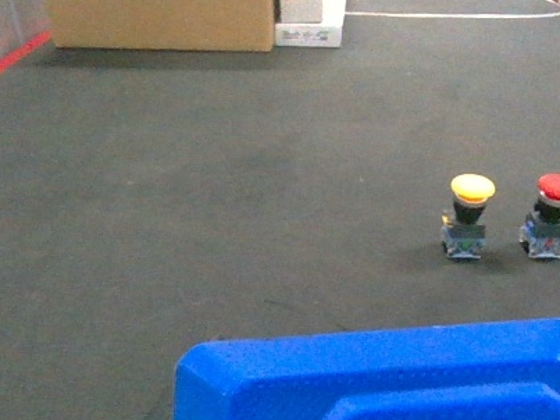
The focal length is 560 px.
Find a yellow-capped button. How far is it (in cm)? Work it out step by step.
Pixel: (473, 188)
Edge pixels: (452, 189), (495, 189)
Size in the image = 495 - 452 = 43 px
True size ≈ 3.8 cm
Depth = focal length · true size / size in the image = 560 · 3.8 / 43 = 49.5 cm
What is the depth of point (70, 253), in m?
0.566
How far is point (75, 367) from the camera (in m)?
0.442
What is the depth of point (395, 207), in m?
0.634
